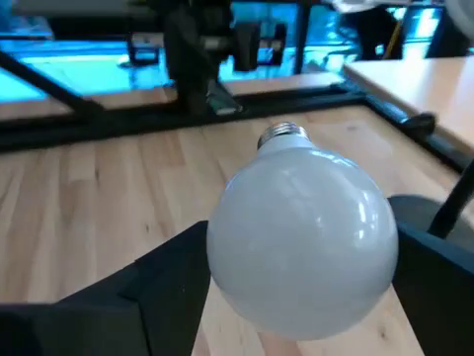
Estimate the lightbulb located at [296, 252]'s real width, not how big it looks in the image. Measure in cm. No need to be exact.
5 centimetres
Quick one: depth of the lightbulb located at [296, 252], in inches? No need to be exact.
3 inches
